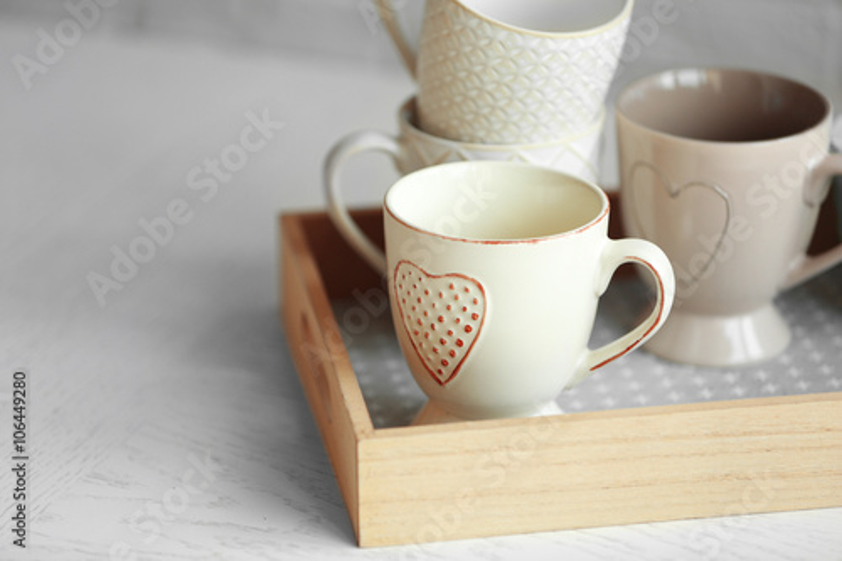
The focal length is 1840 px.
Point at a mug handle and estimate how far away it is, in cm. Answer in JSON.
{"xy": [655, 315], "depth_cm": 75.4}
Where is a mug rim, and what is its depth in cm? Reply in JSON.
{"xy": [497, 240], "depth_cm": 76.1}
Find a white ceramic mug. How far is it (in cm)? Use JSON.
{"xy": [506, 283], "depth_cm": 72.6}
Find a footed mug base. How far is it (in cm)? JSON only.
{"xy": [447, 416], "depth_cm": 78.1}
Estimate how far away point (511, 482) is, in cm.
73.0
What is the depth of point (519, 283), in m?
0.727
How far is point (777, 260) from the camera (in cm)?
83.7
